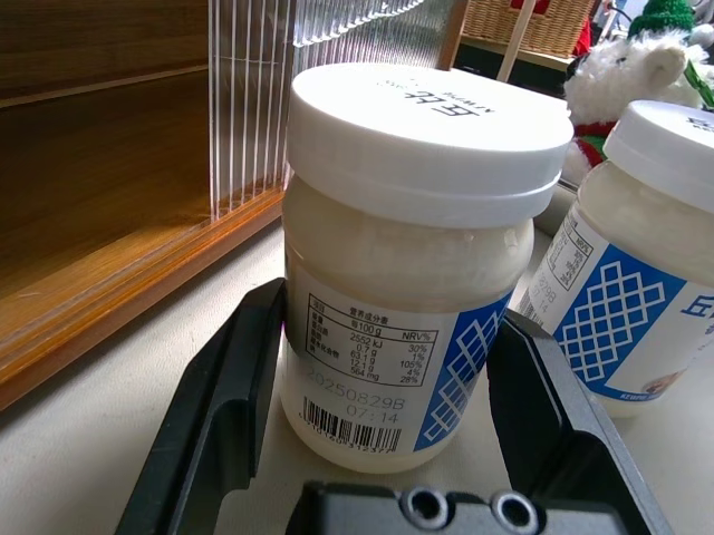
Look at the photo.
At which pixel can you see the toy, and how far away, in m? (625,79), 0.220 meters
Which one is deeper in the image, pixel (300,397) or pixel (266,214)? pixel (266,214)
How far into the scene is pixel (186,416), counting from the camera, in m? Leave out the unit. 0.067
